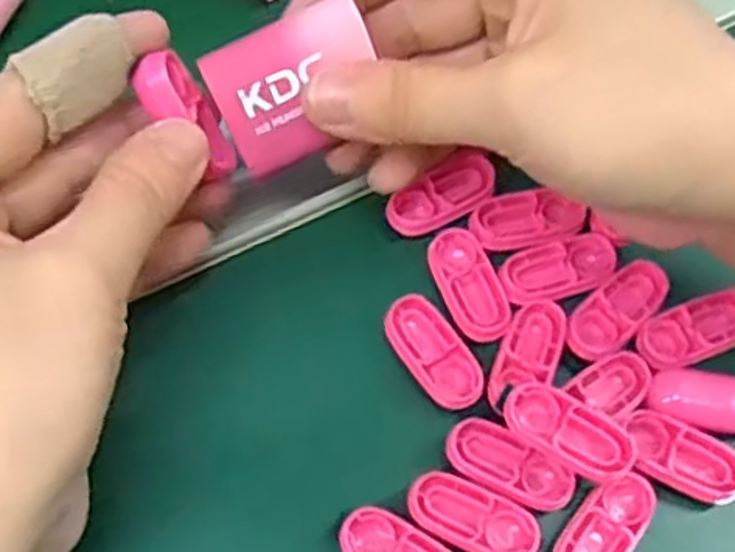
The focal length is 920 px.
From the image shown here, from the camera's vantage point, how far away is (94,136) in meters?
0.225

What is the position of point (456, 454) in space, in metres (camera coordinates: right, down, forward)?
(0.023, 0.047, 0.241)

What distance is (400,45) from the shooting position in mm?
249

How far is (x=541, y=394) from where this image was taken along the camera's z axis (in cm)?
23.7

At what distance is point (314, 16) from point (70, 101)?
0.063m

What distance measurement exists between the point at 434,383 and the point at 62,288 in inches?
4.22

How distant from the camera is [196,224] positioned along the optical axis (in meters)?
0.249

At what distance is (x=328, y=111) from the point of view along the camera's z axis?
0.738ft

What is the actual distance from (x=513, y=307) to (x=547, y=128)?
0.068 m

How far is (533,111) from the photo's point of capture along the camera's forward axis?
0.204 meters

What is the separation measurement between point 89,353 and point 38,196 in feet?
0.170

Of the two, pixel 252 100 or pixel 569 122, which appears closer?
pixel 569 122

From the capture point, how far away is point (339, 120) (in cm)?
22.5

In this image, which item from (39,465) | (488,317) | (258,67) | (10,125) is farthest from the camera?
(488,317)

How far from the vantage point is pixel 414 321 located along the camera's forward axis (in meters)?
0.256

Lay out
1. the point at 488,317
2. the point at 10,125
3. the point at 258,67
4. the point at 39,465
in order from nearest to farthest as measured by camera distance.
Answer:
the point at 39,465
the point at 10,125
the point at 258,67
the point at 488,317

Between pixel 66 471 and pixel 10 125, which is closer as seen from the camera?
pixel 66 471

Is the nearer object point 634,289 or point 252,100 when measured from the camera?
point 252,100

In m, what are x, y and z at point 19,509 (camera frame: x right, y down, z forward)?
(-0.065, 0.043, 0.169)

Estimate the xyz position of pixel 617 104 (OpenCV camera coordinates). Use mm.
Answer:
(53, -36, 197)

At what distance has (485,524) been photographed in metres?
0.232

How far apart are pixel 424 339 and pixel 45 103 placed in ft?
0.376
